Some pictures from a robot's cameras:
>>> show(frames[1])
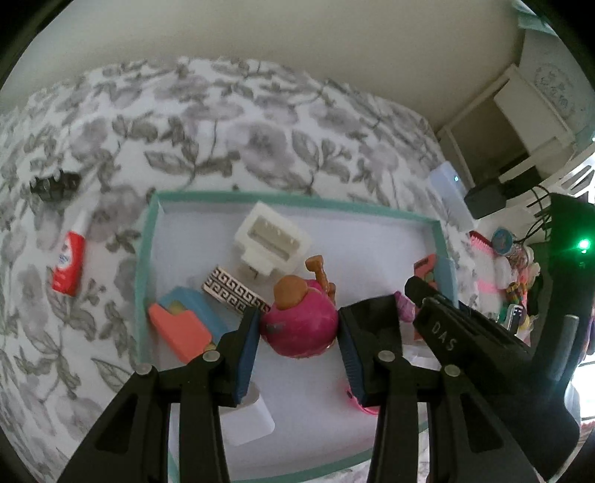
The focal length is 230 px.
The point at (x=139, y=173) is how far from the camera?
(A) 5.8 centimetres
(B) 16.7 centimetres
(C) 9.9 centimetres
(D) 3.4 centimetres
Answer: (B)
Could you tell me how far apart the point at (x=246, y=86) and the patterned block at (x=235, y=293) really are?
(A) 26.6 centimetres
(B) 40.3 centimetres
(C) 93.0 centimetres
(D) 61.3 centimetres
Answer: (A)
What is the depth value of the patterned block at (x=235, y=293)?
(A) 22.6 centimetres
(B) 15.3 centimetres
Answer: (B)
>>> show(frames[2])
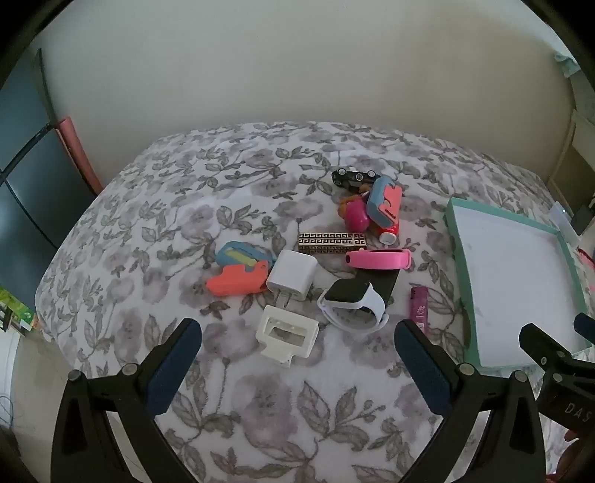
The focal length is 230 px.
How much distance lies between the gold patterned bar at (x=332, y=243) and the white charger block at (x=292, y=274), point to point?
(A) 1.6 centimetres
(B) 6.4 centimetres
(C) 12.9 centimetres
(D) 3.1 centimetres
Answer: (B)
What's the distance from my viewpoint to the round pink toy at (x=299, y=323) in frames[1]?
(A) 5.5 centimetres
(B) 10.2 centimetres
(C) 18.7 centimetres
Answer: (B)
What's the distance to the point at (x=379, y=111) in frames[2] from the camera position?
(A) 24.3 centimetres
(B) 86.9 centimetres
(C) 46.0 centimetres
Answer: (C)
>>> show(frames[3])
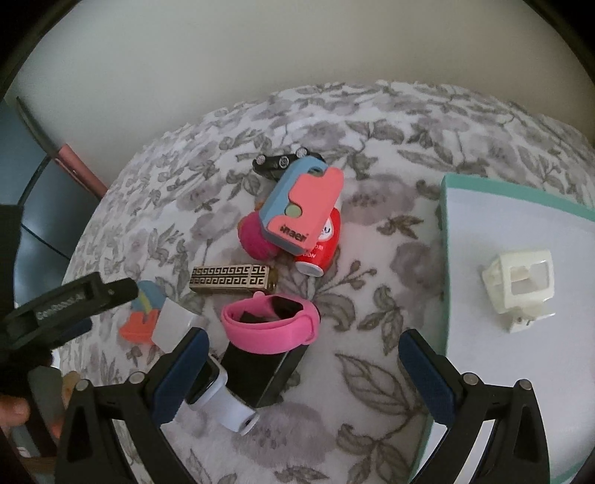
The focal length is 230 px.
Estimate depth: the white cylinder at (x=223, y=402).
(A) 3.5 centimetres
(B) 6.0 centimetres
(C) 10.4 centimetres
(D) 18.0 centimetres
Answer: (C)
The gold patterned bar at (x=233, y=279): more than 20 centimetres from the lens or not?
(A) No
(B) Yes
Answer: (A)
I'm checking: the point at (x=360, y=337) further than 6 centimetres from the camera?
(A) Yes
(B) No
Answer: (A)
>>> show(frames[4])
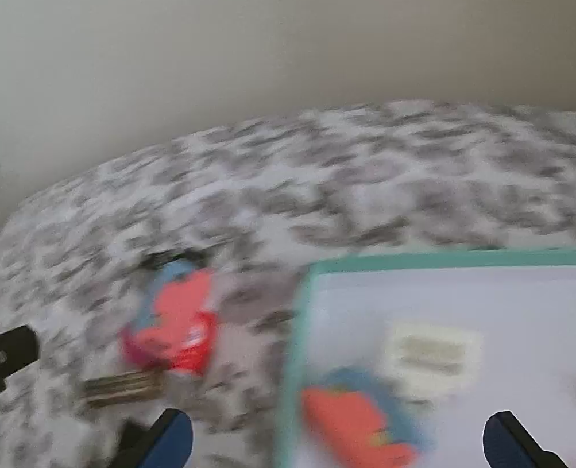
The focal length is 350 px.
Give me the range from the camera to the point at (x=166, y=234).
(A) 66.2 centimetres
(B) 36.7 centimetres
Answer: (B)
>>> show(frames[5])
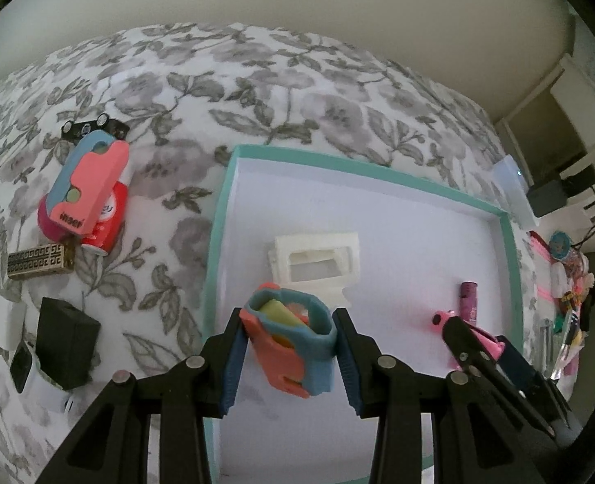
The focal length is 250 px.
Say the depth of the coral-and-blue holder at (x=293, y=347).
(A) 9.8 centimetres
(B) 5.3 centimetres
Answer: (A)
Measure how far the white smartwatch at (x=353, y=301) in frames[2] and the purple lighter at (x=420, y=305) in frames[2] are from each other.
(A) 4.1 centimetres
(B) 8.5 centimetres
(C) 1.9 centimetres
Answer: (B)
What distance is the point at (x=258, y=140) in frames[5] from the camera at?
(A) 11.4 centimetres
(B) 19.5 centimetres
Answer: (B)
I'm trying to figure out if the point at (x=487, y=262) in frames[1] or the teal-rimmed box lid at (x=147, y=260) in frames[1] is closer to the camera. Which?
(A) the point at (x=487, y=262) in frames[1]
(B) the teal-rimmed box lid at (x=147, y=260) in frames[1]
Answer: (B)
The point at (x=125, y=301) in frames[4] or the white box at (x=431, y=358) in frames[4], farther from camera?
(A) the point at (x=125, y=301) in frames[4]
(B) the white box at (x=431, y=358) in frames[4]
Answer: (A)
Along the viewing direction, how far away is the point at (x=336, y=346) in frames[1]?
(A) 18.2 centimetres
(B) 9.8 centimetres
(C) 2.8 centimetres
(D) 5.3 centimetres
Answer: (A)
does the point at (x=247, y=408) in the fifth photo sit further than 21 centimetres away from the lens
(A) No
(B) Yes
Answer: (A)
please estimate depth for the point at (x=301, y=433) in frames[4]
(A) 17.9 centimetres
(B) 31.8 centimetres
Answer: (A)
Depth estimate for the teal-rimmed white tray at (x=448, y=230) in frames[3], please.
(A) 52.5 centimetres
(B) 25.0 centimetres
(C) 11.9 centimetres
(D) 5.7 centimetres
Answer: (C)
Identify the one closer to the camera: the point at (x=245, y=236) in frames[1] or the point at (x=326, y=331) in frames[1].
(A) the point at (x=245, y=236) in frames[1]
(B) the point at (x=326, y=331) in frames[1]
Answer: (B)
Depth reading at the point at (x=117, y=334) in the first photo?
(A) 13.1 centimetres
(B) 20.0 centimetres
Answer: (A)
